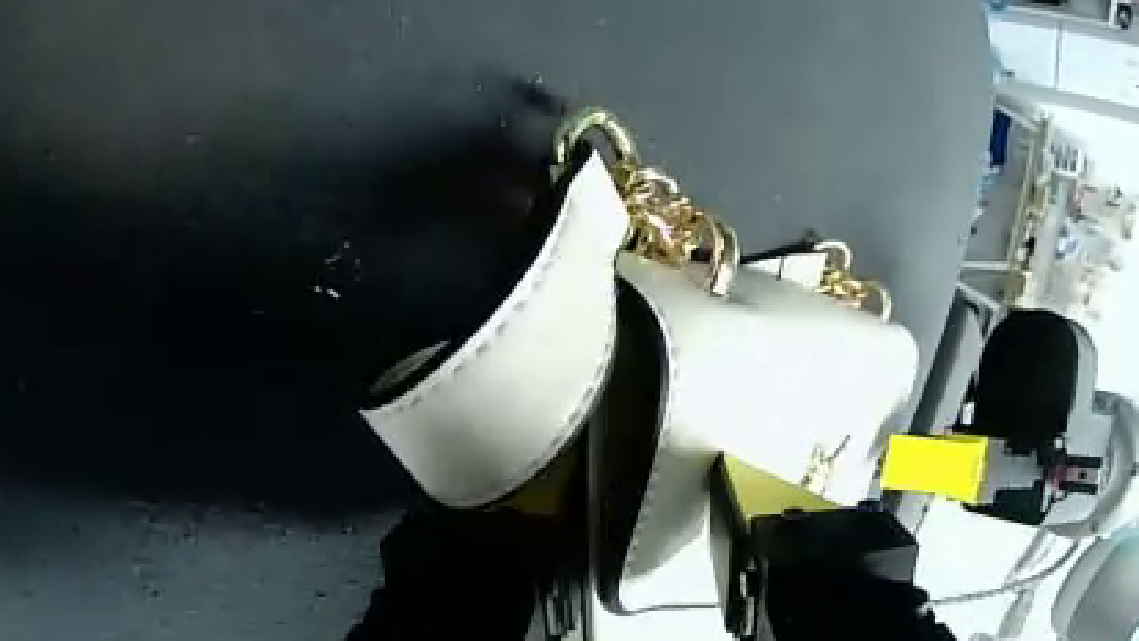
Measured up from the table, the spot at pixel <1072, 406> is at 5.3 in.
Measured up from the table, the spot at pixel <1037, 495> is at 5.1 in.
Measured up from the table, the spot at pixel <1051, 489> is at 5.3 in.
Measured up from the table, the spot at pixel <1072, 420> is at 5.4 in.
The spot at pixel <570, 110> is 0.0 in above the table.
